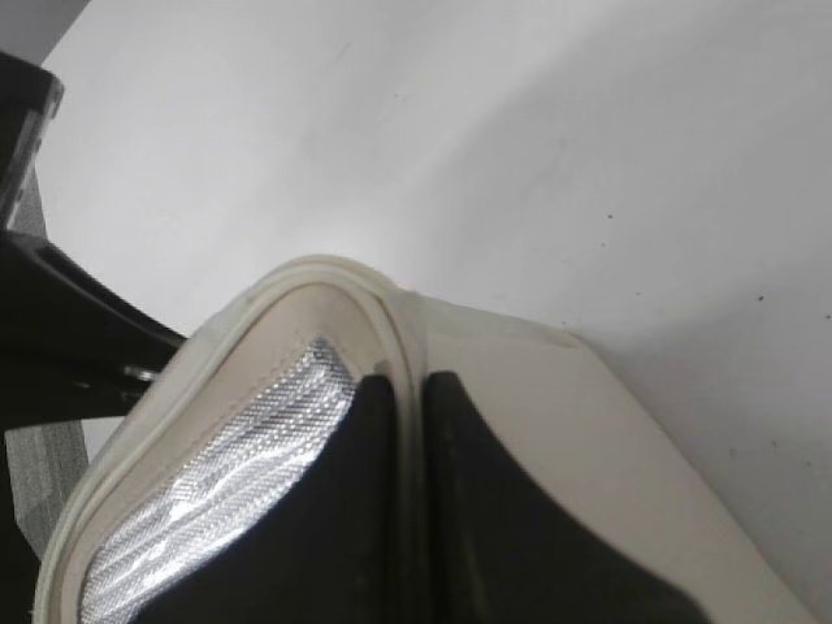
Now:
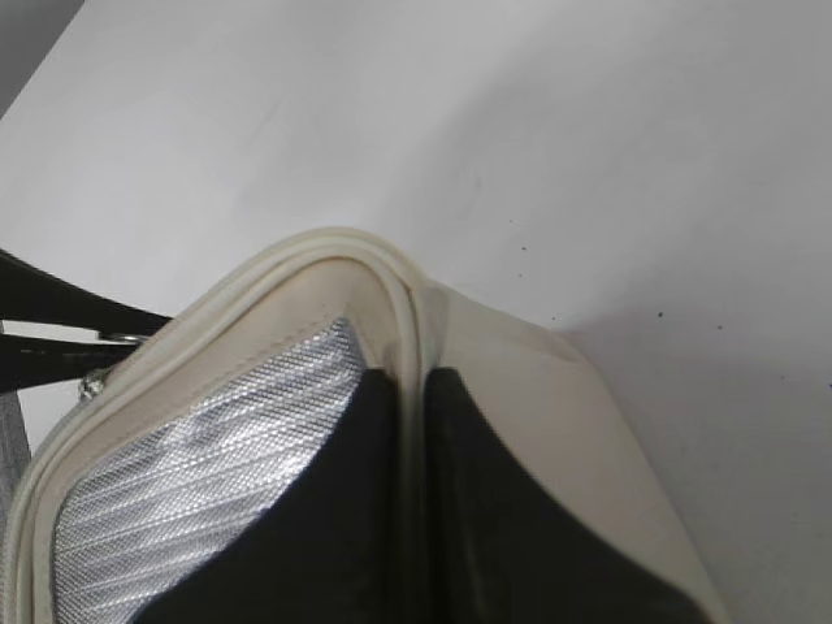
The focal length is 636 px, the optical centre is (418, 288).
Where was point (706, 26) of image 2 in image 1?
out of view
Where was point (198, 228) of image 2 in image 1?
[244, 176]
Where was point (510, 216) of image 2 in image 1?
[576, 178]
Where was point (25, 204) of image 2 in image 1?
[68, 144]
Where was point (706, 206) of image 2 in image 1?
[795, 176]
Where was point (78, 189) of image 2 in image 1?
[123, 131]
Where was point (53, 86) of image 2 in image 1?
[100, 25]
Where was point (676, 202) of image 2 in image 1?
[762, 170]
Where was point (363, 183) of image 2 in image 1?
[419, 138]
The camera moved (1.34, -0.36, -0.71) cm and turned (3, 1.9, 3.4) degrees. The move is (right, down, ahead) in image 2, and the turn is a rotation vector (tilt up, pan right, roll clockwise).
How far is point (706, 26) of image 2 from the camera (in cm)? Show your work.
In image 1: out of view, so can't triangulate
Depth ~ 22.5 cm
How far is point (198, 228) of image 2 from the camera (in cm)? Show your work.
In image 1: (244, 176)
Lens distortion: small
Without the rotation = (244, 176) rotated by (-3, -1.9, -3.4) degrees = (217, 220)
Disparity in x = 217 - 198 = 19 px
Pixels from centre = 217 - 418 = -201 px
Depth = (focal length * move right - pixels from centre * move ahead) / disparity = (636 * 1.34 - (-201) * (-0.71)) / 19 = (852.24 - 142.71) / 19 = 709.53 / 19 = 37.3 cm
